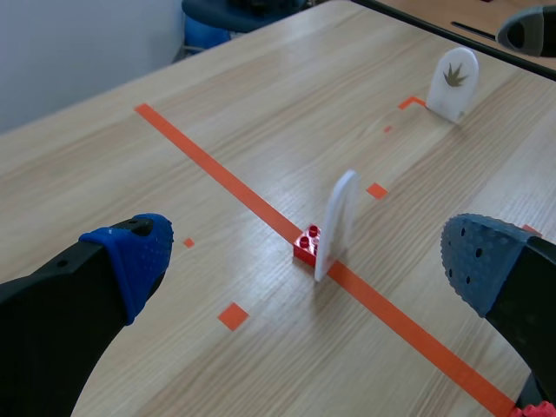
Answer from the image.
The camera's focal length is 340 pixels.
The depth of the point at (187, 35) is 180.1cm.
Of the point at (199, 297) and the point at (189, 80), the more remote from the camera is the point at (189, 80).
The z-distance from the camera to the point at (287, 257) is 34.1cm.
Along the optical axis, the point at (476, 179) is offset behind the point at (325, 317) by 11.3cm.
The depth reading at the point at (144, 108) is 48.2cm.
